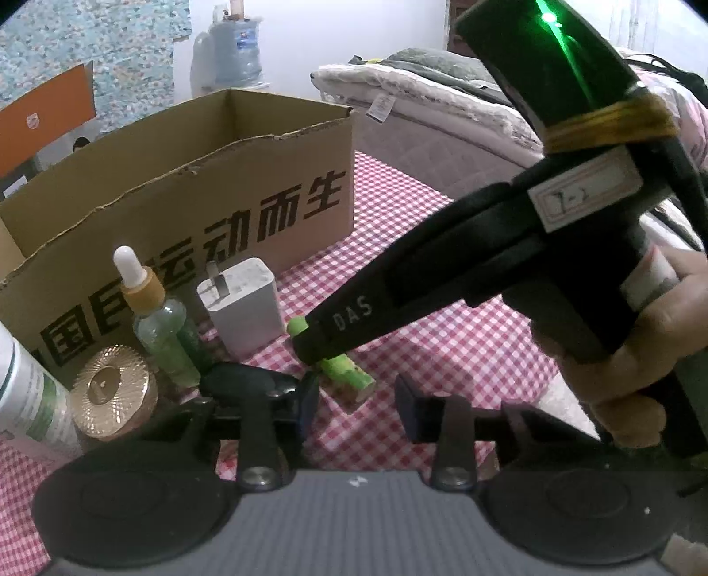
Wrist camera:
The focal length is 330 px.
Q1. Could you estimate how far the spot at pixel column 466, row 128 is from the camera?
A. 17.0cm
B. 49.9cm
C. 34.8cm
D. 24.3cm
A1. B.

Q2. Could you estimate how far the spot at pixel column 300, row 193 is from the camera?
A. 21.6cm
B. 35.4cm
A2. A.

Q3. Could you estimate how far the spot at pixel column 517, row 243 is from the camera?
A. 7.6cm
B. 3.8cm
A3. A.

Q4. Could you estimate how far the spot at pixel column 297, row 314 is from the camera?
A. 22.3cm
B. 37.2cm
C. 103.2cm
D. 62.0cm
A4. A.

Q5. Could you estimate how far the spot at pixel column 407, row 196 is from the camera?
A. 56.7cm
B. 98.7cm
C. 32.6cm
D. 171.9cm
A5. C.

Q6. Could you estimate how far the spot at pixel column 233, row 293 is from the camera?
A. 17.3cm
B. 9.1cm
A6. A.

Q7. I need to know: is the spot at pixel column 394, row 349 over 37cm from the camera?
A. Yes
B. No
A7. B.

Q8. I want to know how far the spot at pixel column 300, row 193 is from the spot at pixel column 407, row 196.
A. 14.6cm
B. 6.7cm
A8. A.

